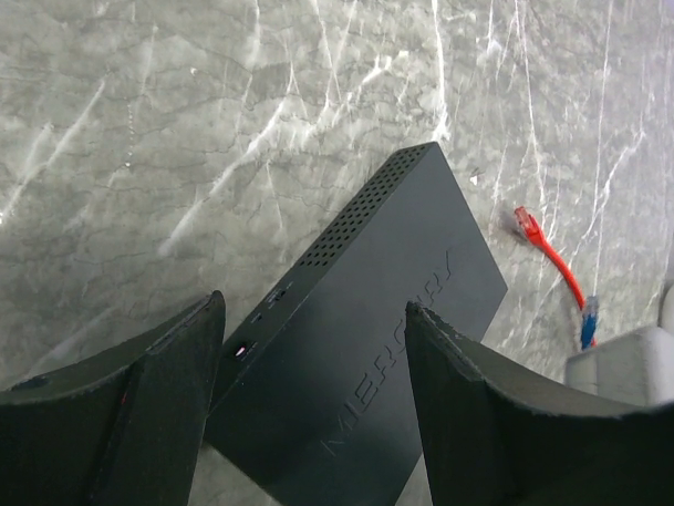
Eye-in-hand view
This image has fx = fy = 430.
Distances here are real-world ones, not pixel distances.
how far away is the spot at pixel (75,23) from the spot at pixel (72,419)
Answer in a sentence.
=> The estimated distance from the spot at pixel (75,23) to the spot at pixel (72,419) is 125mm.
Please tell me the depth of the spot at pixel (590,18) as seen from the camera. Answer in a sentence.
=> In this image, the depth of the spot at pixel (590,18) is roughly 404mm.
The spot at pixel (337,30) — depth? Answer in a sentence.
=> In this image, the depth of the spot at pixel (337,30) is roughly 201mm.
Find the depth of the spot at pixel (533,362). Answer in a sentence.
=> The spot at pixel (533,362) sits 317mm from the camera.
Please determine whether the spot at pixel (72,419) is closer to the camera than the spot at pixel (75,23). Write 1 for yes and 0 for no.
=> 1
Check if the spot at pixel (96,409) is closer to camera than the spot at pixel (611,329). Write 1 for yes and 0 for no.
=> 1
Can you measure the spot at pixel (611,329) to the spot at pixel (96,409)? Answer in a sentence.
=> Taking depth into account, the spot at pixel (611,329) and the spot at pixel (96,409) are 472mm apart.
